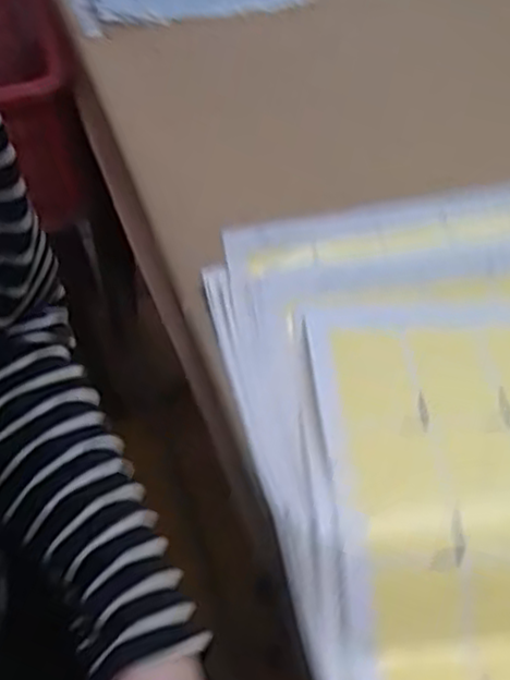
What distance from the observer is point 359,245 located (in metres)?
0.55

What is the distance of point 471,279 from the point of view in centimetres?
54.2

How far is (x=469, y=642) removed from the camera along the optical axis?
15.15 inches

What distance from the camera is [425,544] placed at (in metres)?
0.41

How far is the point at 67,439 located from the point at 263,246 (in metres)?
0.20

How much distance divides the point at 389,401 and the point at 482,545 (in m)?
0.10

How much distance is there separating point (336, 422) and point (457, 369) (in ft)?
0.27

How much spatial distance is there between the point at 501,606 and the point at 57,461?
0.24 m

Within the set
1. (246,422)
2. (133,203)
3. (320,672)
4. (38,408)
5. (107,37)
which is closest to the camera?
(320,672)

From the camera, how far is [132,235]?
2.148 feet

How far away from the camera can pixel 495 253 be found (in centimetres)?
54.5

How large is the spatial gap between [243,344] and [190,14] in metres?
0.38

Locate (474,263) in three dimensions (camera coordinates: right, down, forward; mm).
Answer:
(151, -52, 547)

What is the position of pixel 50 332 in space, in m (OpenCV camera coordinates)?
(-0.116, -0.004, 0.450)

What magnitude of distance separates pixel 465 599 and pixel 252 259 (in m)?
0.25

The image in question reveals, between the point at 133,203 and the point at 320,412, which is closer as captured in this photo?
the point at 320,412

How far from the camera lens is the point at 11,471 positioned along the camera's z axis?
43.4 cm

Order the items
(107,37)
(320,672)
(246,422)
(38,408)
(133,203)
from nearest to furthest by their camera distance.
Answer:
(320,672)
(38,408)
(246,422)
(133,203)
(107,37)

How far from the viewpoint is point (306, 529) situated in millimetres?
413

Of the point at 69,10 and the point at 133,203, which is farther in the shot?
the point at 69,10

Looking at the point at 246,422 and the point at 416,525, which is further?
the point at 246,422

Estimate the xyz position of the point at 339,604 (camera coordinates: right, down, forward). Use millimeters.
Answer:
(42, 132, 394)

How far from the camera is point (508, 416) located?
45.6 cm
